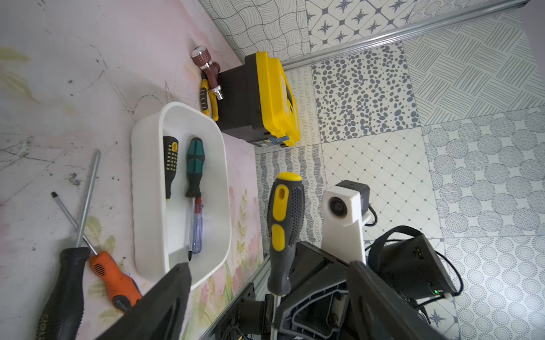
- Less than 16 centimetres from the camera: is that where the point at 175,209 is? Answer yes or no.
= No
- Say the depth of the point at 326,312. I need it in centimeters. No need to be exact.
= 18
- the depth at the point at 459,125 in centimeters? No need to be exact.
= 63
